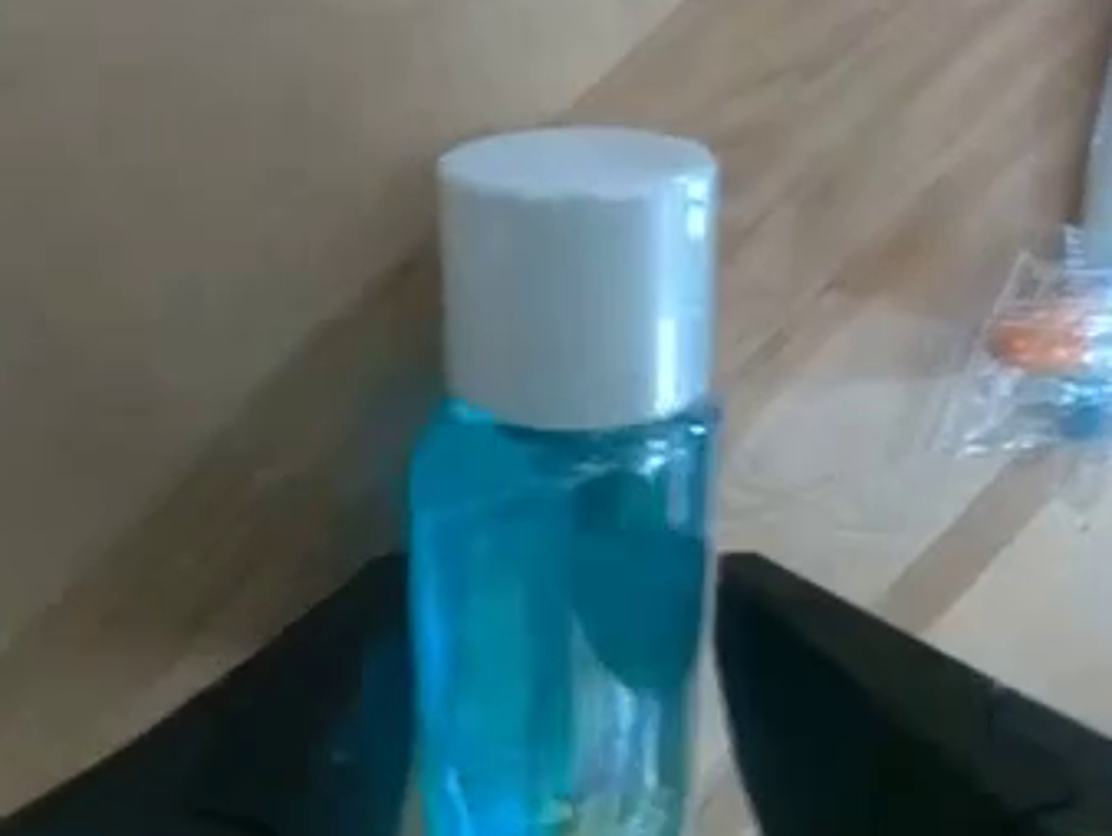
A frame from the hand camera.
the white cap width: 1.9 cm
